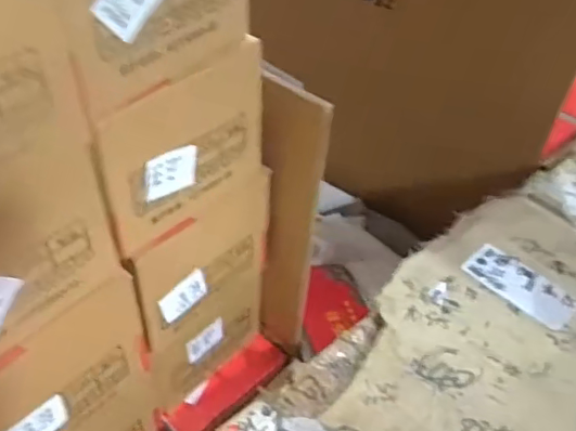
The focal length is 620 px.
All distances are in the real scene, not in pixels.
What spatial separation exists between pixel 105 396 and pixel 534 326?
0.397 m

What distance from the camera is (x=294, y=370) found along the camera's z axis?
529 mm

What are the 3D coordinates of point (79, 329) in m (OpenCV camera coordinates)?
(-0.130, 0.071, 0.373)

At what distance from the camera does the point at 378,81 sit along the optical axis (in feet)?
3.600

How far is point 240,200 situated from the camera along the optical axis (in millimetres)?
463

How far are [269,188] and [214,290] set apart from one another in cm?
9.3

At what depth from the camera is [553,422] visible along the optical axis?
0.525 metres

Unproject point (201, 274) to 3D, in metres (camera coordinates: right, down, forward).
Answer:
(-0.066, 0.044, 0.461)

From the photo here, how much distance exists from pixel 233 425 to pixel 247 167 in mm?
210

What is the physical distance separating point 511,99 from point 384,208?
290 millimetres

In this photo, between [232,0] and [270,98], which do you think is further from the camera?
[270,98]

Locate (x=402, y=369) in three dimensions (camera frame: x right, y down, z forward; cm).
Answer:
(9.8, 13.4, 55.0)

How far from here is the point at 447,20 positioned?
1015mm

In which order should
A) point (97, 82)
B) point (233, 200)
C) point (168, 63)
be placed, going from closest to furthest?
point (97, 82), point (168, 63), point (233, 200)

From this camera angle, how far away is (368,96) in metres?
1.110

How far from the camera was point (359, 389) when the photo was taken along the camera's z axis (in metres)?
0.527

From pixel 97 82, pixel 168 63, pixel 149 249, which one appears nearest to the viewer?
pixel 97 82

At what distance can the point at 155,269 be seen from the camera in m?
0.418

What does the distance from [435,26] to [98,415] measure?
833 mm

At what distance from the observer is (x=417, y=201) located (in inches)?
41.42

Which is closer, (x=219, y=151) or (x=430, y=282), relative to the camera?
(x=219, y=151)

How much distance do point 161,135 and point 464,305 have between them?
374 mm
